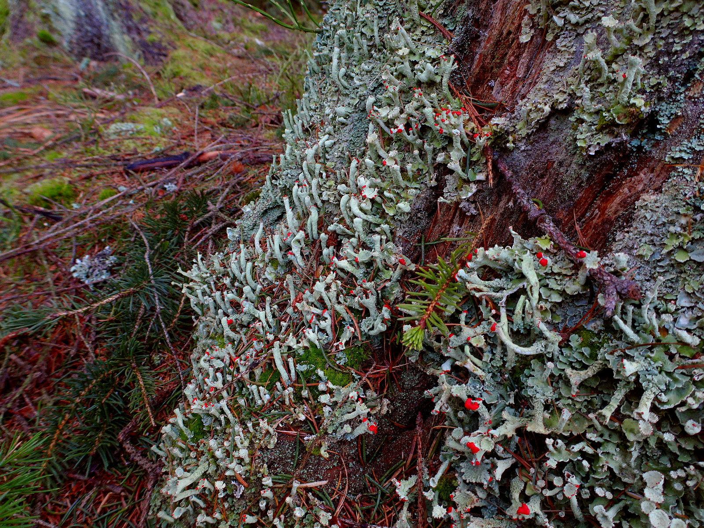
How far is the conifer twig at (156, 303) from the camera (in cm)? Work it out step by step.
Edge pixels: (134, 222), (183, 390)
Real size: about 13.4 cm
Size in pixels = sqrt((183 - 134)^2 + (390 - 222)^2) = 175 px
Focal length: about 490 px
Depth = focal length * real size / size in pixels = 490 * 13.4 / 175 = 37.5 cm
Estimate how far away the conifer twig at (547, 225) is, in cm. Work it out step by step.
Edge pixels: (498, 154), (616, 301)
Real size: about 10.3 cm
Size in pixels = sqrt((616 - 498)^2 + (301 - 154)^2) = 189 px
Depth = focal length * real size / size in pixels = 490 * 10.3 / 189 = 26.7 cm
